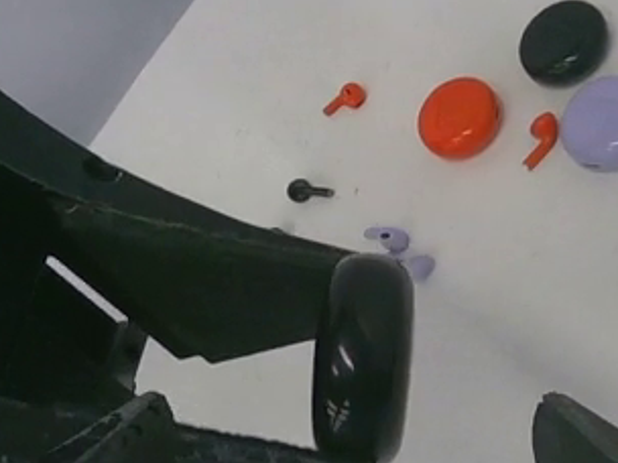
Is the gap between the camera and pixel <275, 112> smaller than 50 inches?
yep
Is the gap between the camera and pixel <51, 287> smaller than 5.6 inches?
nope
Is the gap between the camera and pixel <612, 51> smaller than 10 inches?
nope
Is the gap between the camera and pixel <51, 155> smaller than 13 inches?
yep
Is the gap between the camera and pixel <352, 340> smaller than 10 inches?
yep
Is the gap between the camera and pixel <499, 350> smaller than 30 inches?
yep
